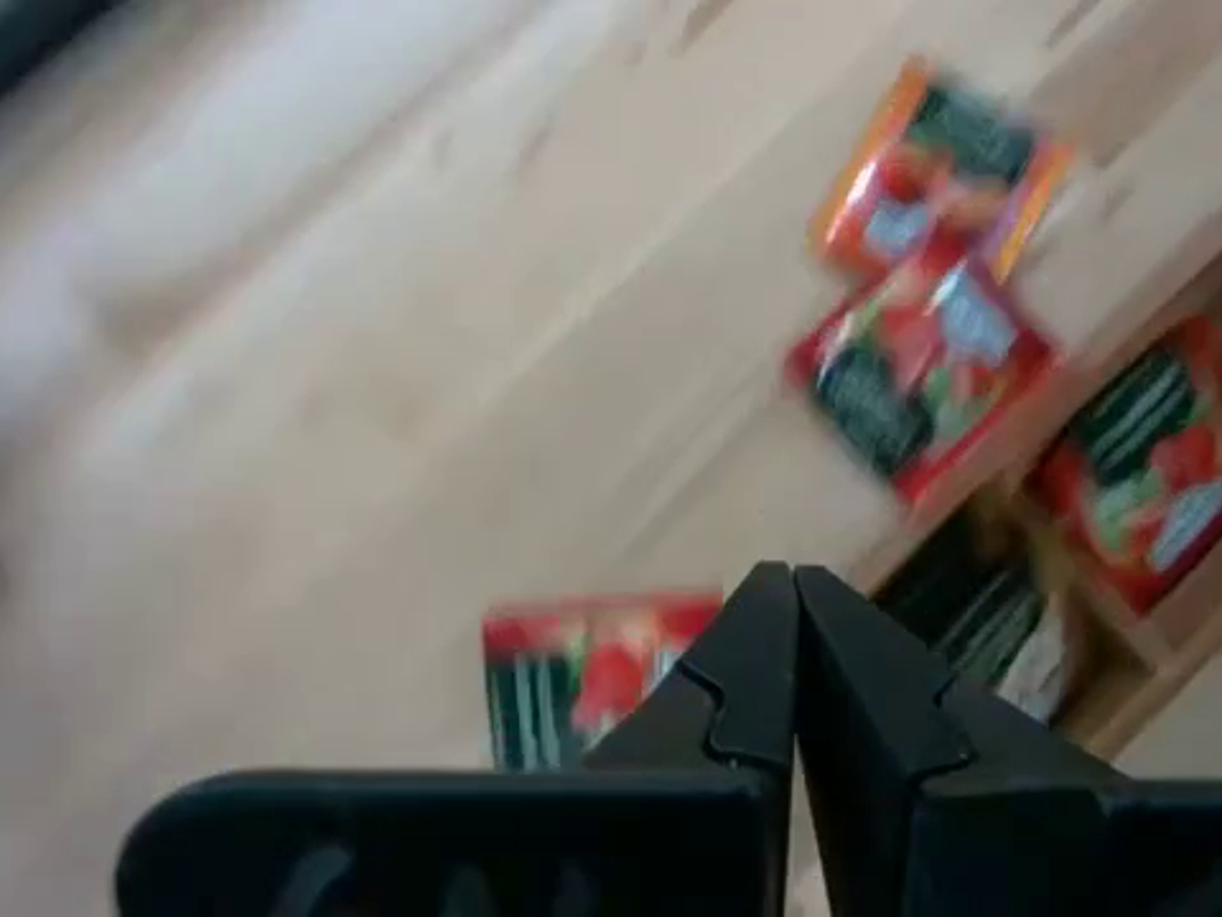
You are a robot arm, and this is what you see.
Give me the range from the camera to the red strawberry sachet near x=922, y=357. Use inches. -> Depth: 10.7 in.
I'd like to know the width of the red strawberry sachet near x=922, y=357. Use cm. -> Around 7.4 cm, I'd say.
